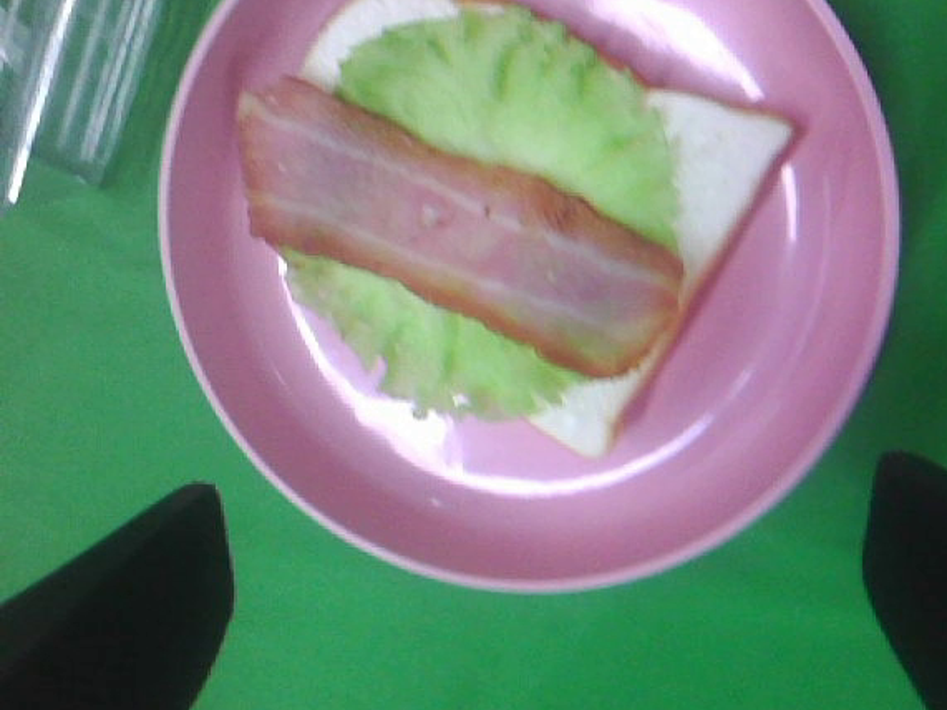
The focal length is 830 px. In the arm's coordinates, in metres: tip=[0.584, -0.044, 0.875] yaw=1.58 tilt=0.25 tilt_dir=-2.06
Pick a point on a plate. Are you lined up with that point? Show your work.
Plate: pixel (470, 501)
Going straight down, the gripper lands at: (606, 338)
Gap right in the picture ≈ -0.044 m
Gap up in the picture ≈ -0.063 m
Picture right, in the arm's axes = (cos(yaw), sin(yaw)) = (cos(1.58), sin(1.58)) = (-0.009, 1.000)
Picture up, in the arm's axes = (-sin(yaw), cos(yaw)) = (-1.000, -0.009)
Move = gap right × picture right + gap up × picture up = -0.044 × (-0.009, 1.000) + (-0.063) × (-1.000, -0.009) = (0.063, -0.043) m
New position = tip + move = (0.584, -0.044) + (0.063, -0.043) = (0.647, -0.087) m
Distance to move = √(0.063² + (-0.043)²) = 0.076 m
Lined up (within 0.02 m)? 0.076 ≥ 0.02, so no
